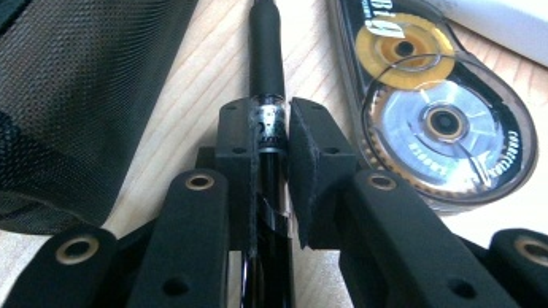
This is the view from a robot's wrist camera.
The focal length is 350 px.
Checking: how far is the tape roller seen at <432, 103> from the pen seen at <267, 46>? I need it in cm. 5.2 cm.
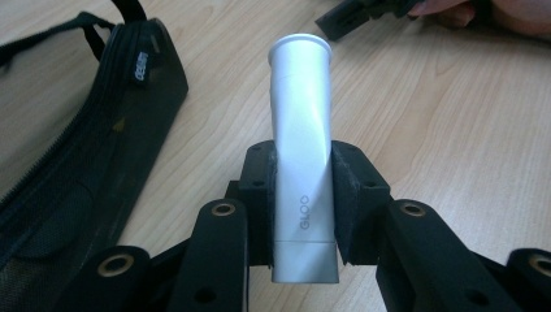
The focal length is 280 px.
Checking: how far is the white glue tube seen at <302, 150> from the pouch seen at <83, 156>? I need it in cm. 8.6 cm.
